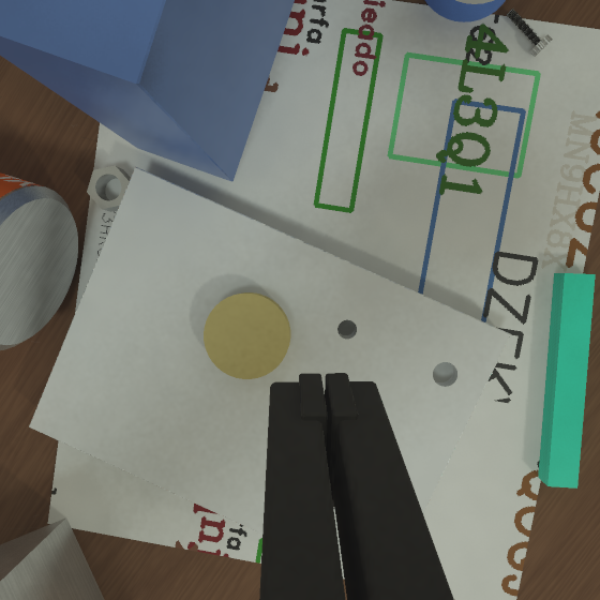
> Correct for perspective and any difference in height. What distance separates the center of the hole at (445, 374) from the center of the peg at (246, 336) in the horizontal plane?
0.094 metres
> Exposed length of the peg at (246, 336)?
0.009 metres
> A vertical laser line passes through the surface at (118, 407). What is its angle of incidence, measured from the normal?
0°
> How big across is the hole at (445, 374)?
0.012 metres
